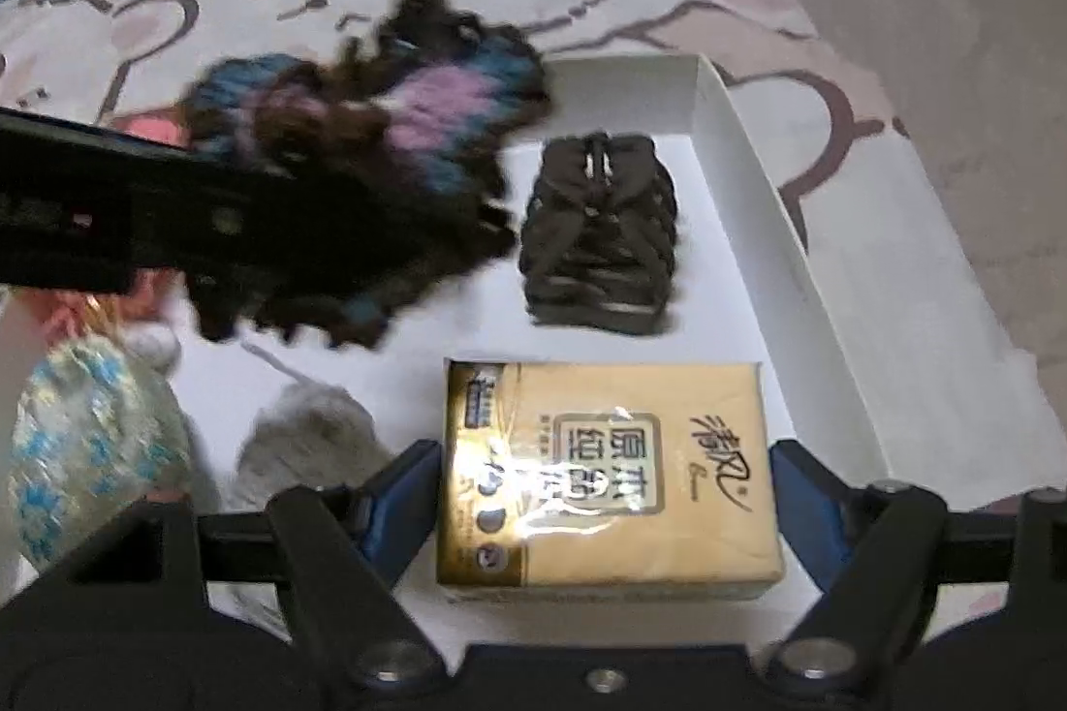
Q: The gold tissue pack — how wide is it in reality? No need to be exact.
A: roughly 0.06 m
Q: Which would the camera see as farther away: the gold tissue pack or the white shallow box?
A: the white shallow box
